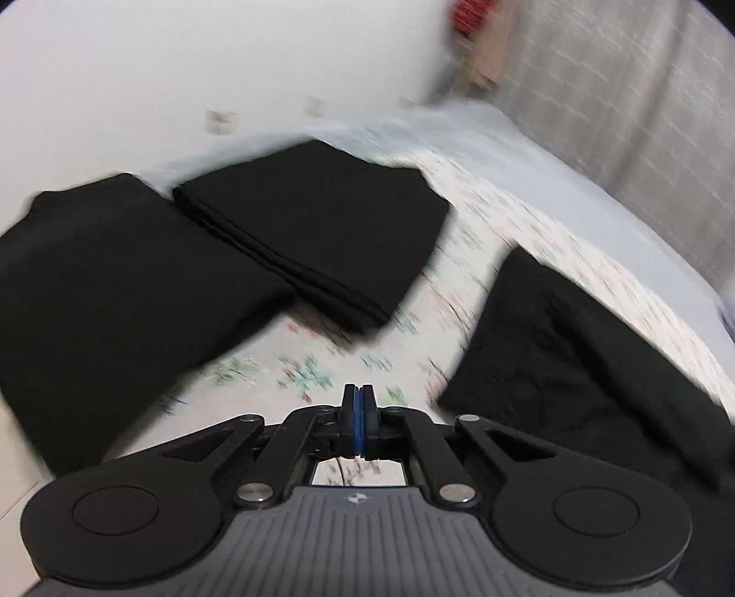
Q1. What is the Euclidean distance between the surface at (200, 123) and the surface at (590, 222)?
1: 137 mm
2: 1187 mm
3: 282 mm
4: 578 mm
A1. 2: 1187 mm

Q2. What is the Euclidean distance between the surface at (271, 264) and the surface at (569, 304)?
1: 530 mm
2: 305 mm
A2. 2: 305 mm

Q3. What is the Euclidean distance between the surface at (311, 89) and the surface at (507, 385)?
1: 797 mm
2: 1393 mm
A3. 2: 1393 mm

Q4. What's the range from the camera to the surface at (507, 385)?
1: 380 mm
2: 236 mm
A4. 2: 236 mm

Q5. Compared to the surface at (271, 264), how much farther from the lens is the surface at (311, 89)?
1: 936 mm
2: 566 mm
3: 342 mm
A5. 1: 936 mm

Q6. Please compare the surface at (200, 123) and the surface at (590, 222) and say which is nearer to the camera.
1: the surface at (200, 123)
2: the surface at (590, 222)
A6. 2: the surface at (590, 222)

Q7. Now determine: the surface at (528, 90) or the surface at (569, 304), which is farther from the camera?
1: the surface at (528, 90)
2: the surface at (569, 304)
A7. 1: the surface at (528, 90)

